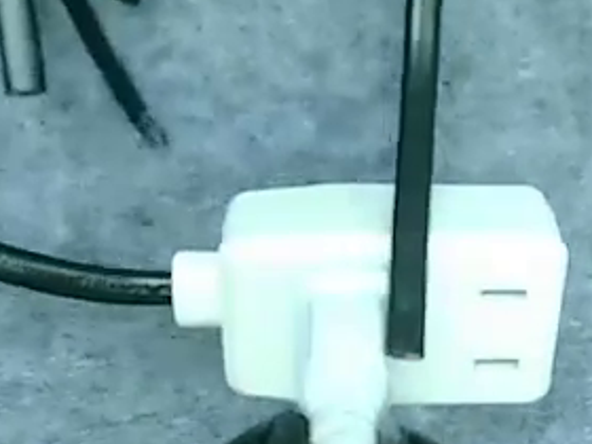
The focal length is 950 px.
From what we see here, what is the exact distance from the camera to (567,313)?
0.18 meters

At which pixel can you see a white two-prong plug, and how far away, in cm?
(335, 426), 12.8 cm

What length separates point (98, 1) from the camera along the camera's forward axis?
0.15m

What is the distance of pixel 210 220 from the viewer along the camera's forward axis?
0.551ft

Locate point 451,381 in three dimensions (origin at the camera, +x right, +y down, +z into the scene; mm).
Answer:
(27, 28, 161)

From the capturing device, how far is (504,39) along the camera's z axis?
0.15 metres

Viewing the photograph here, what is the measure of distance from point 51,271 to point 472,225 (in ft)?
0.23

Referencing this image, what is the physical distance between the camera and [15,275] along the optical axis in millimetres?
165

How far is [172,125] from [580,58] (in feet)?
0.22

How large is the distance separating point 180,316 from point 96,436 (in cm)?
4.7

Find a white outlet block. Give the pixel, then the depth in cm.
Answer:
(476, 267), 15.0 cm

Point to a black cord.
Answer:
(421, 45)

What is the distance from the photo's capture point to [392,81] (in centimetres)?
15.5

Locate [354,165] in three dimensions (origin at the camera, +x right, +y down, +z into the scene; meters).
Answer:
(0.010, -0.010, 0.163)

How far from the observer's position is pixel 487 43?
150 mm

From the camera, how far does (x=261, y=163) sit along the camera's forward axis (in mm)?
162

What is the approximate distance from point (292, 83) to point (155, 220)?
3.5cm
